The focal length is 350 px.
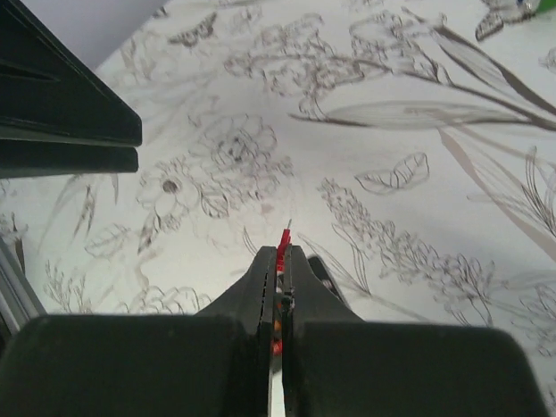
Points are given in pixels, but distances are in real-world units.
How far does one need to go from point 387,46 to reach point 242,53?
0.644ft

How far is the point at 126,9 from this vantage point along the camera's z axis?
0.622 meters

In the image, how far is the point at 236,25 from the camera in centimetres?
52.1

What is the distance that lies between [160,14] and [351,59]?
1.300 ft

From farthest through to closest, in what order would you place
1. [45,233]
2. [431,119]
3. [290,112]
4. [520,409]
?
[45,233] > [290,112] > [431,119] > [520,409]

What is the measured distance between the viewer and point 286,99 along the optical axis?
1.345 feet

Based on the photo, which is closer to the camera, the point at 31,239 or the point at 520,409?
the point at 520,409

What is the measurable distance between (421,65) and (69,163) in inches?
13.60

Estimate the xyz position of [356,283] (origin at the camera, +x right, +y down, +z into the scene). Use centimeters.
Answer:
(6.4, 6.1, 28.2)

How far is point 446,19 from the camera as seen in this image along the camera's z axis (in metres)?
0.389

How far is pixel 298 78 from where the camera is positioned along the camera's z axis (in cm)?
42.1

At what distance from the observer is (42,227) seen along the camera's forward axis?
17.49 inches

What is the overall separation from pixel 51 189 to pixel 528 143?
1.812 ft

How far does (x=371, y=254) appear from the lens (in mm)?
290

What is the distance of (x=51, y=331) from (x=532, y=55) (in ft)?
1.403

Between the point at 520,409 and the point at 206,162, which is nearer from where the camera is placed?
the point at 520,409

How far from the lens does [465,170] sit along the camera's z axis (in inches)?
11.69

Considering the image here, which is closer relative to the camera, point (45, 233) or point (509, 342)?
point (509, 342)

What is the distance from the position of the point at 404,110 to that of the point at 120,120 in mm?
284

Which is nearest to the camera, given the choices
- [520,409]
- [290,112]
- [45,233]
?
[520,409]

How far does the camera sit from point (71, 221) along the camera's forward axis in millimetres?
432

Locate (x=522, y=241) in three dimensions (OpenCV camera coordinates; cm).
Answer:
(18.3, 2.5, 25.6)

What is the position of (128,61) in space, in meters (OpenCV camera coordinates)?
(-0.245, -0.241, 0.576)
